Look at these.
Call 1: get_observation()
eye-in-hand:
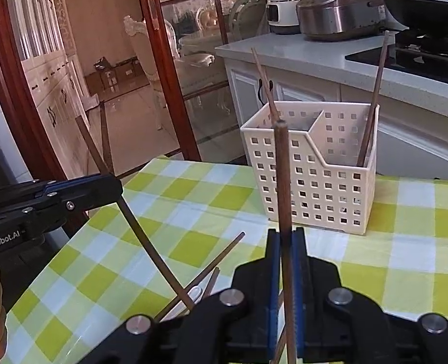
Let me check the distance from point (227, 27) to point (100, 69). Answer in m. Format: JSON {"answer_m": 4.679}
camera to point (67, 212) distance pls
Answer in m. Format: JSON {"answer_m": 0.166}
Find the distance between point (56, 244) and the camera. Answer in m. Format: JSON {"answer_m": 1.358}
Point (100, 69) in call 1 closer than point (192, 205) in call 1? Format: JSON {"answer": false}
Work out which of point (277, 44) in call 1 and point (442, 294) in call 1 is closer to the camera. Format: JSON {"answer": "point (442, 294) in call 1"}
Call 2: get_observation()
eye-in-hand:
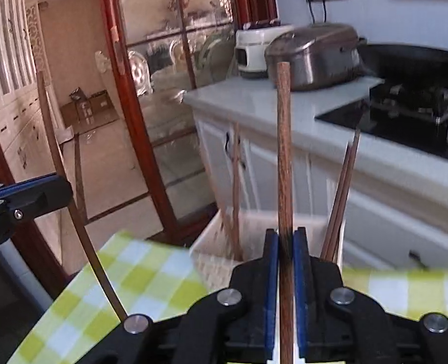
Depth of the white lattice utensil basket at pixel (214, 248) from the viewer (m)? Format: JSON {"answer_m": 0.346}
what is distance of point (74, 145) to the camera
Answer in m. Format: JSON {"answer_m": 4.109}
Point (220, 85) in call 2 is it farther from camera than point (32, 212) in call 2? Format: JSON {"answer": true}
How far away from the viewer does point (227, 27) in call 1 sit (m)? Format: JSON {"answer_m": 1.451}
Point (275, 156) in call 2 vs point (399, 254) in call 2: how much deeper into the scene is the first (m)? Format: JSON {"answer_m": 0.305}
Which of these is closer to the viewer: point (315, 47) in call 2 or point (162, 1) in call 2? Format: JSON {"answer": "point (315, 47) in call 2"}
